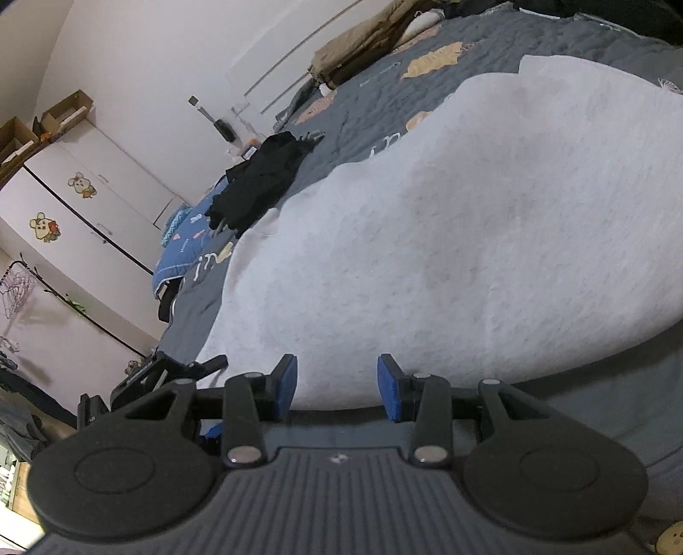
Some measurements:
Checking the surface at (129, 311) against the surface at (280, 199), the farther from the camera turns out to be the surface at (129, 311).
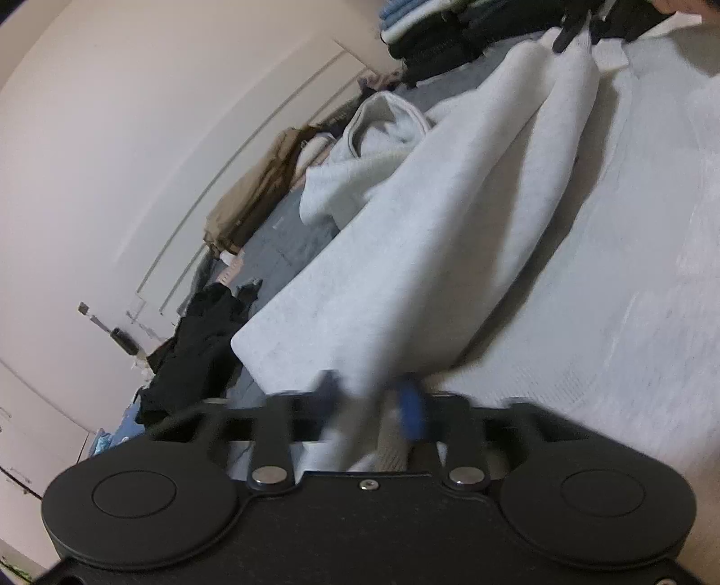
Checking the surface at (89, 277) against the surface at (198, 307), the farther from the camera turns out to be the surface at (89, 277).
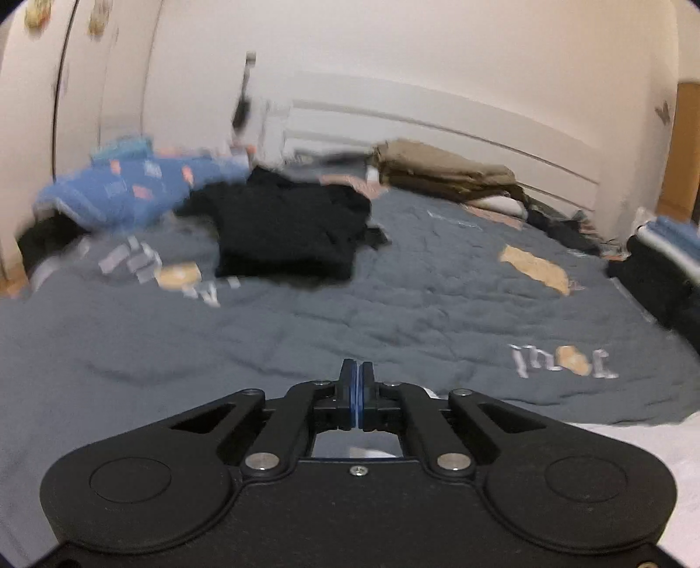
Checking the surface at (613, 221) against the surface at (204, 439), the farther from the camera turns out to be the surface at (613, 221).
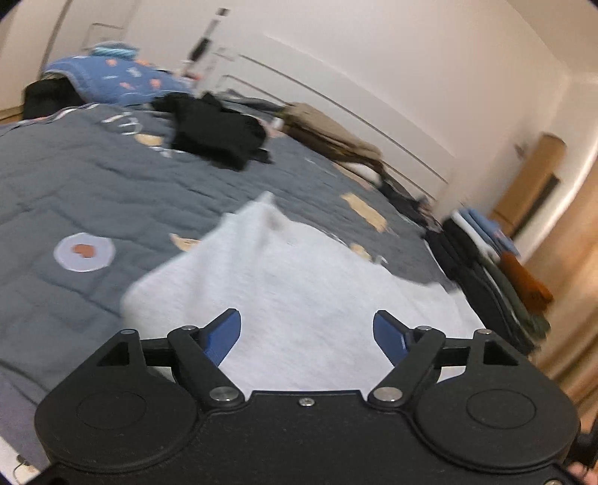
Checking the surface at (239, 31) against the surface at (98, 69), the farther from the camera turns out to be the surface at (239, 31).
